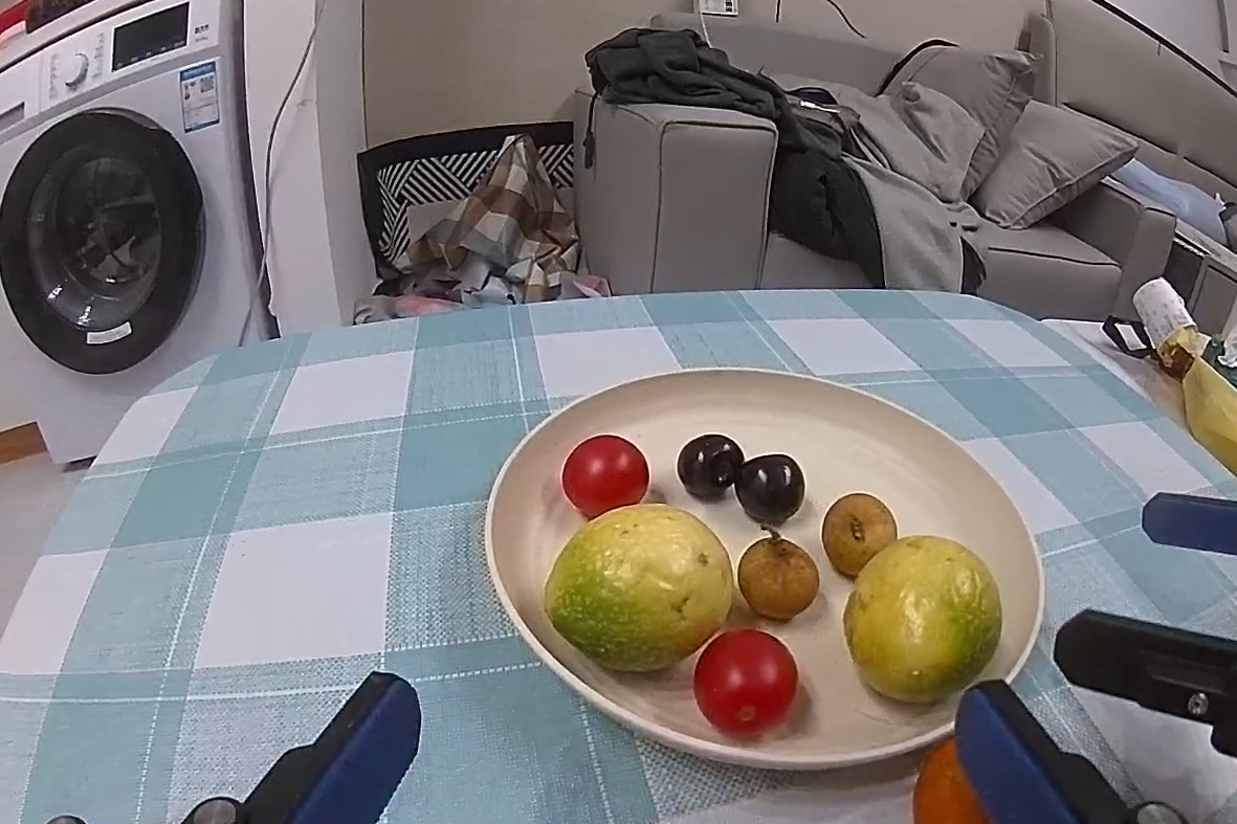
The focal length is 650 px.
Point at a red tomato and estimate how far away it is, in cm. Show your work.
Position in the image: (747, 675)
Opposite edges: (693, 682), (797, 682)
Apparent size = 797 − 693 = 104 px
True size ≈ 2.7 cm
Distance = focal length × true size ÷ apparent size = 650 × 2.7 ÷ 104 = 16.9 cm
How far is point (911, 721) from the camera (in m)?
0.172
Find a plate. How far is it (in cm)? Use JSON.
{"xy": [852, 444], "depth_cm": 28.2}
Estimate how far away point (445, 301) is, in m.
1.294
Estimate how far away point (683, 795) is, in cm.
16.2
